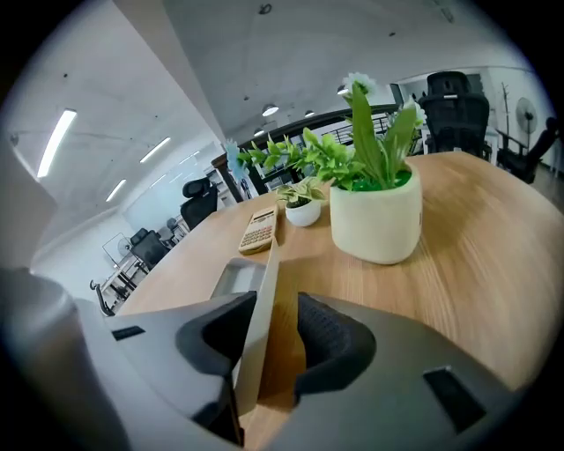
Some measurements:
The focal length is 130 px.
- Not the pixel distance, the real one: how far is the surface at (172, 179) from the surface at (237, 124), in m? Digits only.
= 3.24
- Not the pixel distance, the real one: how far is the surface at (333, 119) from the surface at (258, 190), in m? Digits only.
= 0.67
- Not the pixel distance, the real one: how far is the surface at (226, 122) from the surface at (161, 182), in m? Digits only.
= 3.20
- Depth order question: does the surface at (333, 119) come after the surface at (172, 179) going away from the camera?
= no
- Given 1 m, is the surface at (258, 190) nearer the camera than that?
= yes
